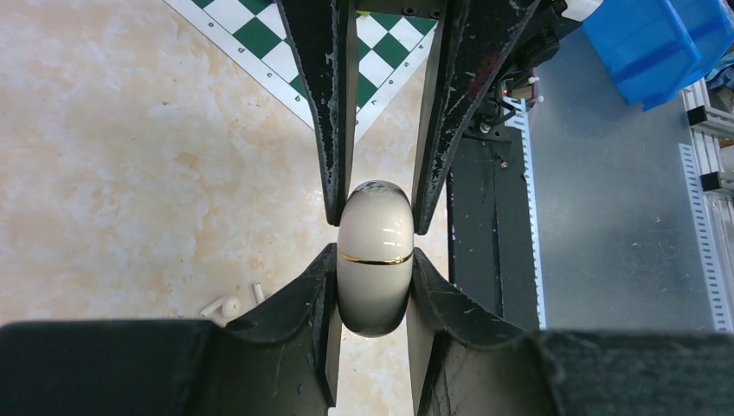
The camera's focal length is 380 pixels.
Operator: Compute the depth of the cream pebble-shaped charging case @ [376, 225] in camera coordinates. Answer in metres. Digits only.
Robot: 0.103
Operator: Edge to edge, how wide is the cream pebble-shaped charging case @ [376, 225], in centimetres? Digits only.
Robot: 2.1
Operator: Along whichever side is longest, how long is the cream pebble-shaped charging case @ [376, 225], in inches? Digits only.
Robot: 1.8
